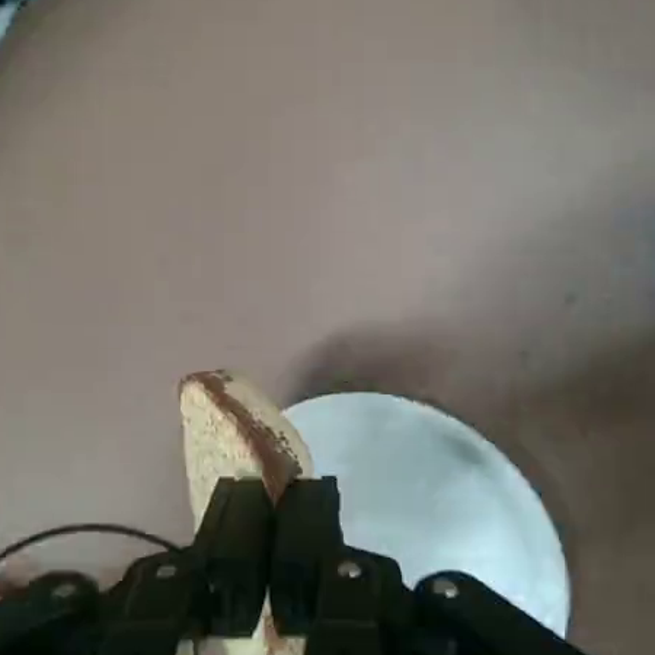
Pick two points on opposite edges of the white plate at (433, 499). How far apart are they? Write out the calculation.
Physical span ≈ 15.6 cm
Edges: (294, 406), (568, 593)
Span in pixels = √((568 - 294)² + (593 - 406)²) = 332 px
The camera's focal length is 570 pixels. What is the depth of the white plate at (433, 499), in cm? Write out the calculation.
Distance from the camera = focal length × physical span / span in pixels = 570 × 15.6 / 332 = 26.8 cm
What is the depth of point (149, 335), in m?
0.343
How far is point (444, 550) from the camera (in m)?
0.282
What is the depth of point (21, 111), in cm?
35.8
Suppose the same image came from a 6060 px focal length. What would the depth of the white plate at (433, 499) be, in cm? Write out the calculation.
Distance from the camera = focal length × physical span / span in pixels = 6060 × 15.6 / 332 = 284.7 cm
